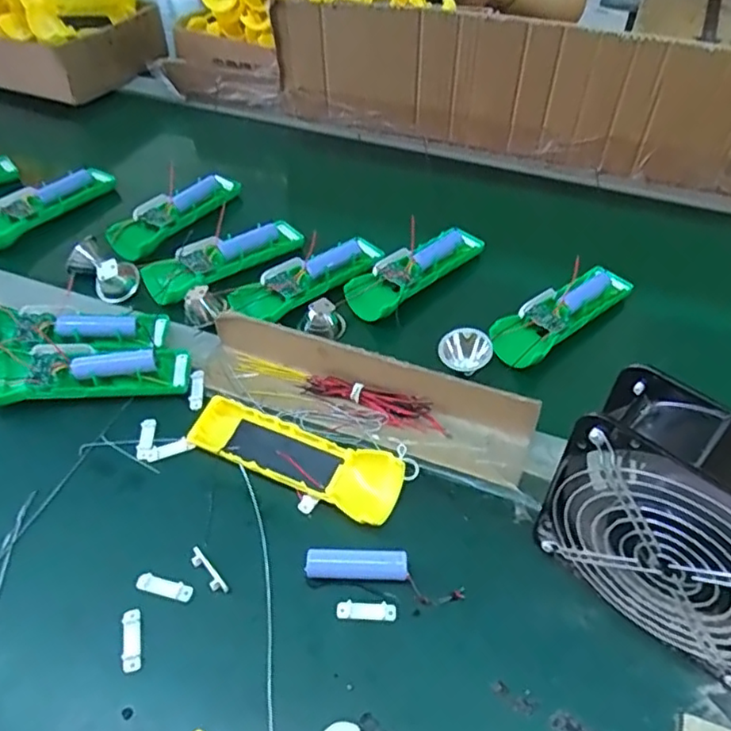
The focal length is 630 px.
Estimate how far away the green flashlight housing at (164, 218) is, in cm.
68.9
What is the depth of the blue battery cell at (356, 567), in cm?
41.7
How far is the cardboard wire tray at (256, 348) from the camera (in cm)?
49.6
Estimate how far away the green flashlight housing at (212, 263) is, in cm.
63.8
